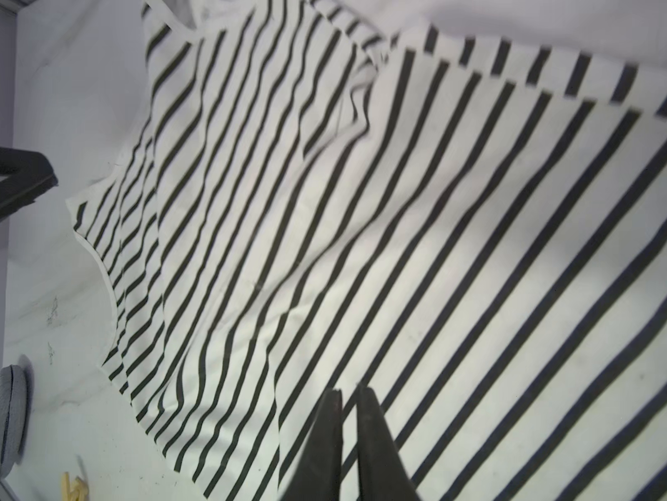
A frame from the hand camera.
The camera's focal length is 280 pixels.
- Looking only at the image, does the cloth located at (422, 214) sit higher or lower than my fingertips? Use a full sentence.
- The cloth located at (422, 214) is higher in the image.
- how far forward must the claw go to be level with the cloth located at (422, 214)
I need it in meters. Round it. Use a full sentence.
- Measured along the approach axis, the fingertips are short of the cloth located at (422, 214) by 0.10 m.
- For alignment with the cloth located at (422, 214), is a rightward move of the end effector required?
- Yes
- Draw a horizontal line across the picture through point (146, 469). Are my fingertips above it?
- Yes.
